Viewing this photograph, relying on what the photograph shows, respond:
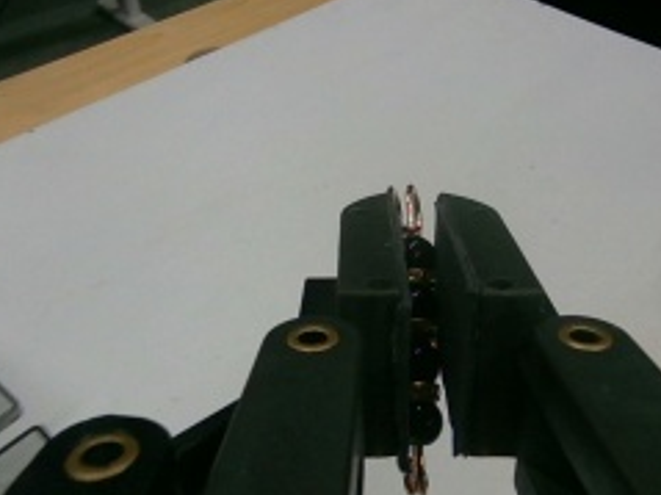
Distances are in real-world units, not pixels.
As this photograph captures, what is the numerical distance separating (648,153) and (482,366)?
1.168 ft

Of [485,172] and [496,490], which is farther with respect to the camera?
[485,172]

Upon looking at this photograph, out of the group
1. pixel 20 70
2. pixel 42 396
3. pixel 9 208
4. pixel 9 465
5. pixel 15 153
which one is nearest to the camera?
pixel 9 465

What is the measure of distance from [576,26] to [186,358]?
1.368 feet

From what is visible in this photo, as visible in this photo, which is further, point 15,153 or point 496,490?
point 15,153

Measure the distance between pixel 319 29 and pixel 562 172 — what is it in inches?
9.36

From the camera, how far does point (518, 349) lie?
7.9 centimetres

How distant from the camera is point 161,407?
0.251 meters

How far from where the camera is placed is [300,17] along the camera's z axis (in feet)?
1.656

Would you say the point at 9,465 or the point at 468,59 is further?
the point at 468,59

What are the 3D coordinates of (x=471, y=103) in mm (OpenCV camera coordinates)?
(99, -100, 417)

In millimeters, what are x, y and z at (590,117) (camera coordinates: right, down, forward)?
(179, -89, 402)

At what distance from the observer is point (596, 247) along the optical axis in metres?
0.318

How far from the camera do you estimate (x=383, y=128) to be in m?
0.396

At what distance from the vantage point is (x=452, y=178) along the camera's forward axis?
1.179 ft

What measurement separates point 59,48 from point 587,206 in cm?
176.3

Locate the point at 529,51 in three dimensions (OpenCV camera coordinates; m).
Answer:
(0.157, -0.154, 0.465)

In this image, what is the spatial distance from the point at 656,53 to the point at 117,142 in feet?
1.322

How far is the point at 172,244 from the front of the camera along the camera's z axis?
32.0 centimetres

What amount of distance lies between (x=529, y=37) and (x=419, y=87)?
0.120m

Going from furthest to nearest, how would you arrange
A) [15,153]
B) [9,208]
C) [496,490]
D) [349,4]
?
[349,4]
[15,153]
[9,208]
[496,490]

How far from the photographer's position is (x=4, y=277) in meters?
0.304

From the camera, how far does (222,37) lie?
1.665 ft
